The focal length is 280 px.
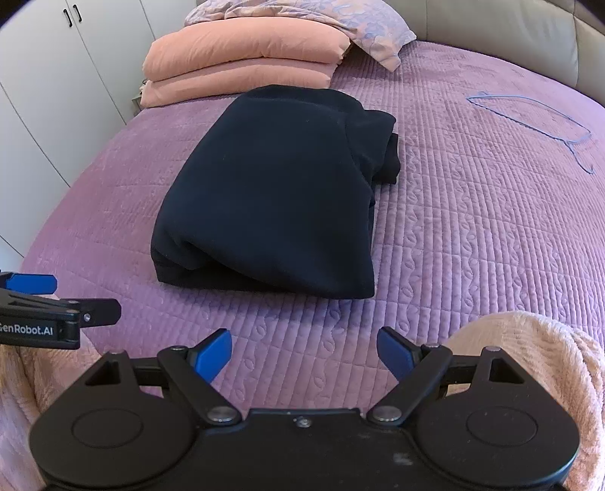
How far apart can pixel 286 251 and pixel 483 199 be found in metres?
0.28

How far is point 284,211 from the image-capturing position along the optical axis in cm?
25.6

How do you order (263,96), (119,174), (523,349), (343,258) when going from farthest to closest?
(119,174)
(263,96)
(343,258)
(523,349)

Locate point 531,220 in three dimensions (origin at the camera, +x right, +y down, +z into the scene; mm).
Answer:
(304, -57, 286)

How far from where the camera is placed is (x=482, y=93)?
47.8 cm

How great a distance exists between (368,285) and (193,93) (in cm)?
65.7

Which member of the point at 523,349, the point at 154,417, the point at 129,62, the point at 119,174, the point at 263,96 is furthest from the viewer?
the point at 129,62

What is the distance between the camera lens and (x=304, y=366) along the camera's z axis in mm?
239

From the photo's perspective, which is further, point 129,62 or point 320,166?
point 129,62

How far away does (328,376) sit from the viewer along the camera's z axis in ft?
0.76

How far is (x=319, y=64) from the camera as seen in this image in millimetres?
497

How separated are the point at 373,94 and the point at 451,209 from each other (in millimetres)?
330

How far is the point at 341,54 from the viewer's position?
0.46 meters

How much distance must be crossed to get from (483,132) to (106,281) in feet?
2.17

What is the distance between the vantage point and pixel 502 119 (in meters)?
0.41

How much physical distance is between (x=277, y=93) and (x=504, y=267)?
0.39 meters

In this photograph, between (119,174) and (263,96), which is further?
(119,174)

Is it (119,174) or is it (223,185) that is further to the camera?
(119,174)

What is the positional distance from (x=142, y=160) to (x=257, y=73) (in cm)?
31.4

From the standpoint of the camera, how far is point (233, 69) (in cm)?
51.9

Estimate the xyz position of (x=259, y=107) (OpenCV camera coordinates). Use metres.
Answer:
(-0.066, -0.216, 0.340)

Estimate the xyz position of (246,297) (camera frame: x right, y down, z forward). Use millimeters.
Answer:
(-63, 36, 281)

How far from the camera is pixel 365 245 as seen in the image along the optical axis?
0.776 ft
